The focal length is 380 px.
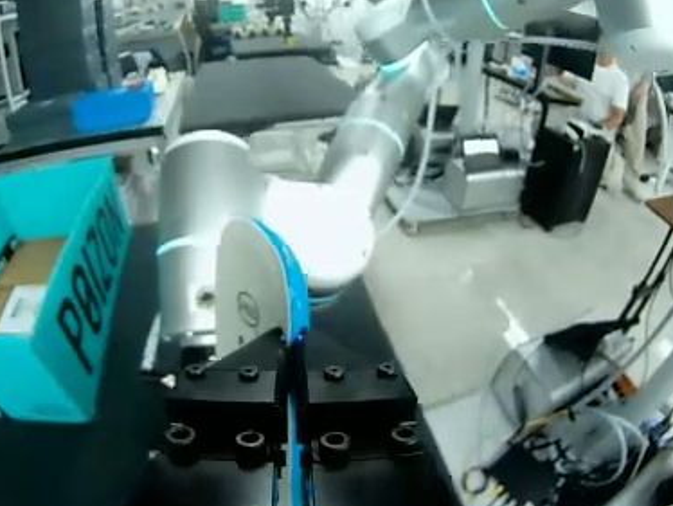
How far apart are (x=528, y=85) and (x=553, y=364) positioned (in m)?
1.564

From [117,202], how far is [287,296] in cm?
60.4

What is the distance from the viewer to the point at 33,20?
102.1 cm

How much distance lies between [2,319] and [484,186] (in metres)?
2.054

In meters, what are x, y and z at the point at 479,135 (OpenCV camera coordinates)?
(0.798, -0.609, 1.911)

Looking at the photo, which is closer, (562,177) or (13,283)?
(13,283)

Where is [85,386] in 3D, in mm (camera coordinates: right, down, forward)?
(-287, 171, 361)

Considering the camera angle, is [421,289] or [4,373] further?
[421,289]

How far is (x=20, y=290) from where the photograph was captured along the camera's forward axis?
47.9 cm

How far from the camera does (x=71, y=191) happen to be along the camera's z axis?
556 mm

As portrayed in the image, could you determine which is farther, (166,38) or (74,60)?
(166,38)

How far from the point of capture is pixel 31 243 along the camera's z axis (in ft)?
1.874

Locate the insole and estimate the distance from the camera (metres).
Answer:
(283, 298), 0.123 metres

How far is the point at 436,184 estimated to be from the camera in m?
2.017

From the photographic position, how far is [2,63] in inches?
94.68

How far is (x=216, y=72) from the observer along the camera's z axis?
1870mm

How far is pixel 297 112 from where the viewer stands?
50.57 inches

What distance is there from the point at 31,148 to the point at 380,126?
126.8 cm
